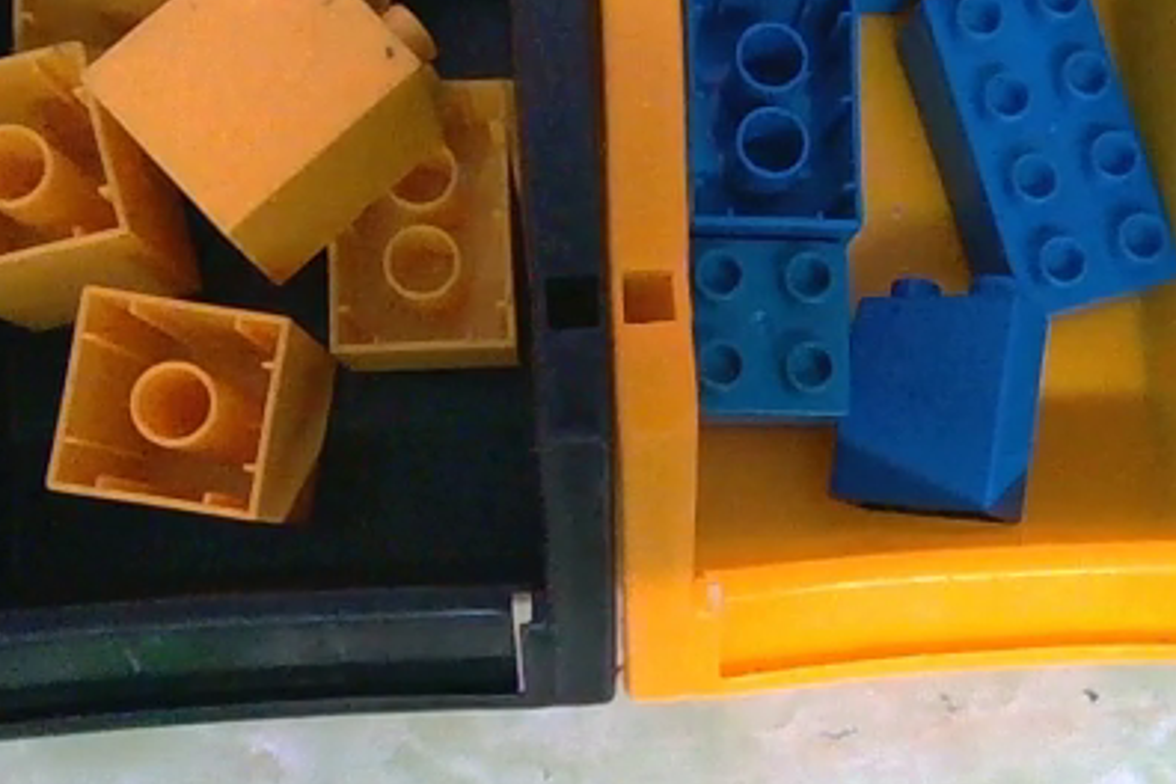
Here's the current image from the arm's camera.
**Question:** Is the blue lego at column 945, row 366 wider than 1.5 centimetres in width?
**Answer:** Yep

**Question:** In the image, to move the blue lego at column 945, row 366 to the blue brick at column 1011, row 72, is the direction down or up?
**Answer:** Up

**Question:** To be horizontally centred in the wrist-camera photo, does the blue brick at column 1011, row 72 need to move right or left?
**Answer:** Left

